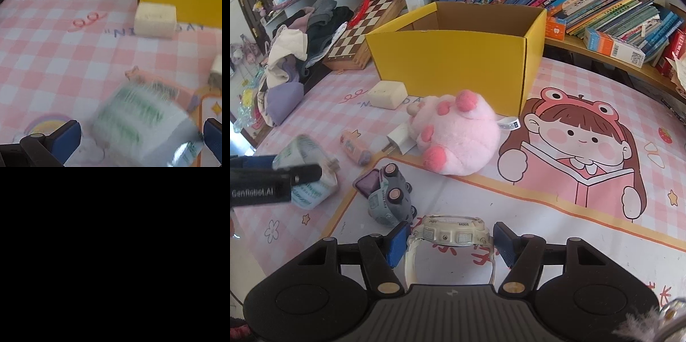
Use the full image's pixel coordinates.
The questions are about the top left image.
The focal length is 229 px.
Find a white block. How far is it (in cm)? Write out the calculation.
Location: (156, 20)
Edges: (134, 19), (177, 21)
Span in pixels = sqrt((177 - 134)^2 + (21 - 19)^2) = 43 px
Actual span ≈ 5.5 cm
Depth = focal length * actual span / span in pixels = 229 * 5.5 / 43 = 29.3 cm
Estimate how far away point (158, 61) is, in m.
0.276
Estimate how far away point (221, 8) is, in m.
0.295
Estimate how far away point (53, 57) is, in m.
0.280
